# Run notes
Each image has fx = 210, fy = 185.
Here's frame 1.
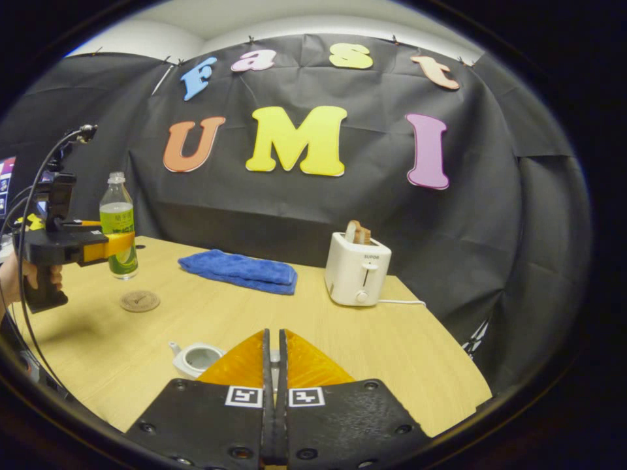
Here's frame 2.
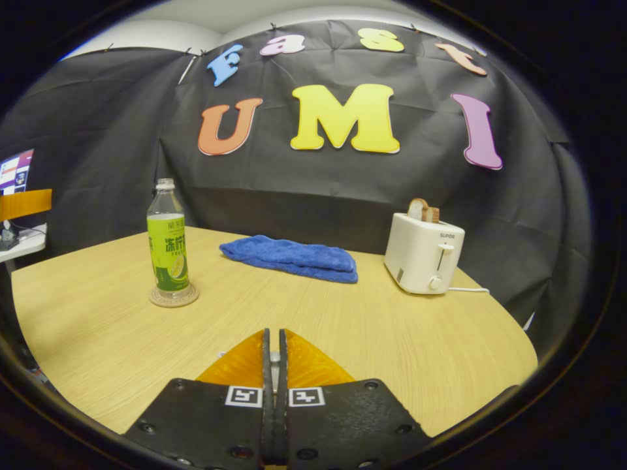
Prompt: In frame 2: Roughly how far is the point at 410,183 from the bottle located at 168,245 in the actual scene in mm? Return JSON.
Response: {"result_mm": 614}

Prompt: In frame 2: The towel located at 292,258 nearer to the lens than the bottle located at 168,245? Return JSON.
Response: {"result": false}

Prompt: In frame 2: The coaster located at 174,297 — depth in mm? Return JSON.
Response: {"result_mm": 273}

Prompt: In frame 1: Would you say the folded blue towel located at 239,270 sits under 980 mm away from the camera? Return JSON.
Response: {"result": true}

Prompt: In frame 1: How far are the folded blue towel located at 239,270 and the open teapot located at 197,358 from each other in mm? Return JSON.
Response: {"result_mm": 377}

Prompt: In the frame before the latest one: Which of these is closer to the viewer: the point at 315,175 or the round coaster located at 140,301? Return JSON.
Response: {"result": "round coaster located at 140,301"}

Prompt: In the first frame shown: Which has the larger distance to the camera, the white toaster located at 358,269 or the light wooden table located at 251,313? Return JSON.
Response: {"result": "white toaster"}

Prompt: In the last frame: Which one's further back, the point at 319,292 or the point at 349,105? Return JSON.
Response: {"result": "point at 349,105"}

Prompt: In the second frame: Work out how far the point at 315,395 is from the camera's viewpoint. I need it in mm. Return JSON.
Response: {"result_mm": 60}

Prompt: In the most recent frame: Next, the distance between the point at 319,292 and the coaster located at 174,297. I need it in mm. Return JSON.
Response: {"result_mm": 266}

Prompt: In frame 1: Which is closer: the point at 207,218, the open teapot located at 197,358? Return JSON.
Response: {"result": "open teapot located at 197,358"}

